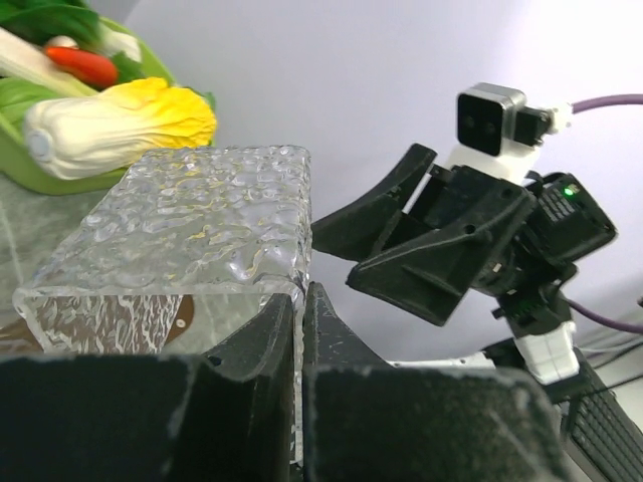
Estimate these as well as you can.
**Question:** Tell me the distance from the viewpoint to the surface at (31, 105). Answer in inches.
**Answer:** 14.5

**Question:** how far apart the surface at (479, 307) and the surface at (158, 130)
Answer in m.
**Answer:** 0.639

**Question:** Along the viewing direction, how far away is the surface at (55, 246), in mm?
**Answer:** 448

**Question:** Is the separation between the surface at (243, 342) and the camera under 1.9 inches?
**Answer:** no

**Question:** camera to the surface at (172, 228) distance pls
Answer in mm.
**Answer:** 149

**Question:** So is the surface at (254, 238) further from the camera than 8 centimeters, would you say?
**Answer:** yes

